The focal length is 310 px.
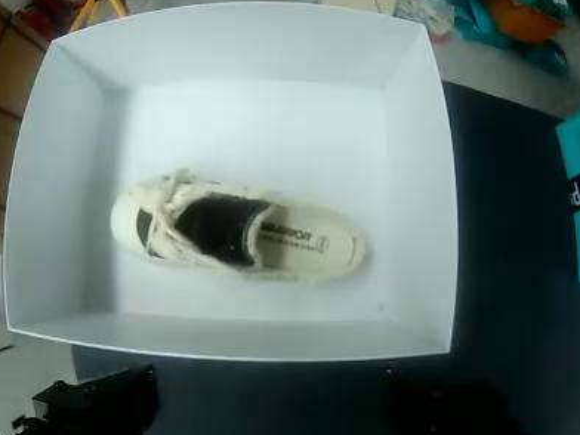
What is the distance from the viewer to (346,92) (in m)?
0.38

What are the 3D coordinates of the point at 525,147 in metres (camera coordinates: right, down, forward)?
(0.382, -0.129, 0.393)

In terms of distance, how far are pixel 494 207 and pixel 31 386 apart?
5.862 ft

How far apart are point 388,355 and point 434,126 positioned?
19.2 cm

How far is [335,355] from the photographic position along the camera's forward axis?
0.684 feet

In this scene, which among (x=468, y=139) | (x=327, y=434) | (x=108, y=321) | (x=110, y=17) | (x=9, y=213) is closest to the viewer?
(x=9, y=213)

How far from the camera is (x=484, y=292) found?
355 mm

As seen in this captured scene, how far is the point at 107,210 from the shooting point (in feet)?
1.09

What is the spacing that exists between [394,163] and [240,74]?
211 millimetres

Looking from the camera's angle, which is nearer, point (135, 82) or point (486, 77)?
point (135, 82)

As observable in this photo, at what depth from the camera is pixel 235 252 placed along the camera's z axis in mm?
265

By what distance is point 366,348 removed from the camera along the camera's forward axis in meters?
0.23

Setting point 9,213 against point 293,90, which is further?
point 293,90

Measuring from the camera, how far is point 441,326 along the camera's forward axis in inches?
8.46

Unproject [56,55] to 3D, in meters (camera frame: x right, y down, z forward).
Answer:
(-0.236, -0.184, 0.229)

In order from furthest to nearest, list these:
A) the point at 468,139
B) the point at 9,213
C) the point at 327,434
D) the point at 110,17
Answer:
the point at 110,17 > the point at 468,139 > the point at 327,434 > the point at 9,213

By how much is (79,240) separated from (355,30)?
14.86 inches

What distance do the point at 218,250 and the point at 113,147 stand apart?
214 millimetres

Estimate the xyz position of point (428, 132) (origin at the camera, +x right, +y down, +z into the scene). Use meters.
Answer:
(0.125, -0.080, 0.258)

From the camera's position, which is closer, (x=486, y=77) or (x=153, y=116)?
(x=153, y=116)

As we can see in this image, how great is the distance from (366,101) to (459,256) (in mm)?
229

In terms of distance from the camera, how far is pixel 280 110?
1.197 feet

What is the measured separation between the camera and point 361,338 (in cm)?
26.1
